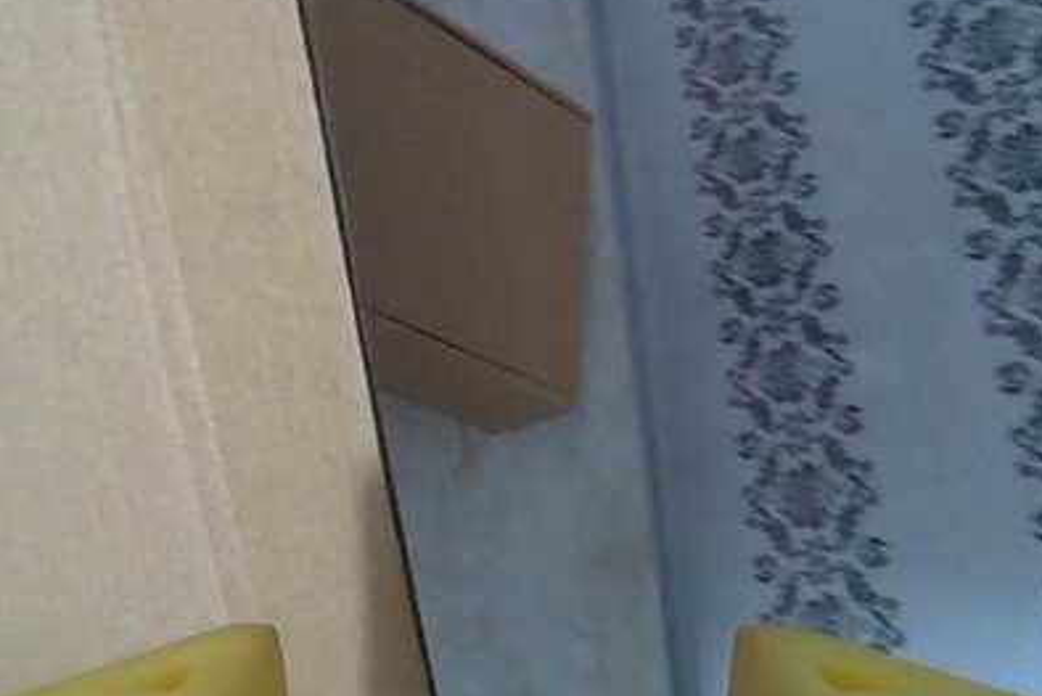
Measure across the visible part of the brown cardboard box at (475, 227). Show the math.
Real span ≈ 17.7 cm
Edge pixels: (440, 18), (510, 427)
Apparent span = √((510 - 440)² + (427 - 18)²) = 415 px
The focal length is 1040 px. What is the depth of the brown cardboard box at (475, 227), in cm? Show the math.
Depth = focal length · real span / apparent span = 1040 · 17.7 / 415 = 44.4 cm
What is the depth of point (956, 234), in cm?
45.6
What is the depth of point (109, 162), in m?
0.135
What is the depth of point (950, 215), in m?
0.459
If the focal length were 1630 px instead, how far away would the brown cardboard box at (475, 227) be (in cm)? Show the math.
Depth = focal length · real span / apparent span = 1630 · 17.7 / 415 = 69.5 cm
